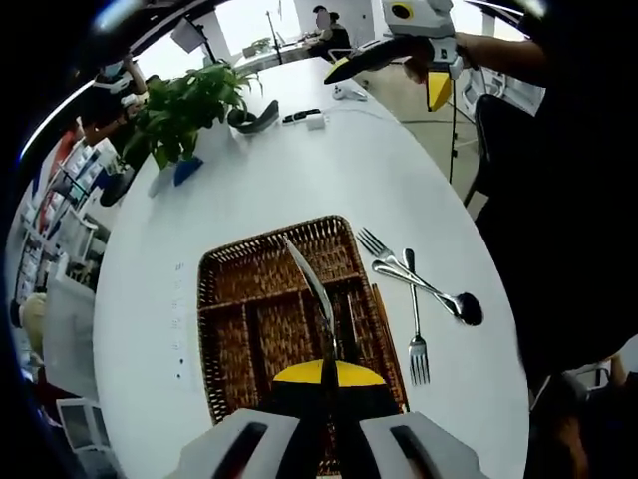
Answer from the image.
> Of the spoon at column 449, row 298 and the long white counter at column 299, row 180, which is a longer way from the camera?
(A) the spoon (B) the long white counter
B
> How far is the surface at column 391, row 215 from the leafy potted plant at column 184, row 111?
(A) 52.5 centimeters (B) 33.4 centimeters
A
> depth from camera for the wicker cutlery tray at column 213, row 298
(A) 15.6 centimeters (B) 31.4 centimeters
B
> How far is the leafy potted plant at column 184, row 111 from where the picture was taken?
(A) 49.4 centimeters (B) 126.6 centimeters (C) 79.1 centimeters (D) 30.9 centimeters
D
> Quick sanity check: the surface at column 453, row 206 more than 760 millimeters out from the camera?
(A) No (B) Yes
A
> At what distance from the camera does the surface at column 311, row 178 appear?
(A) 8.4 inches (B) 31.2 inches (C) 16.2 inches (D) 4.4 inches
C
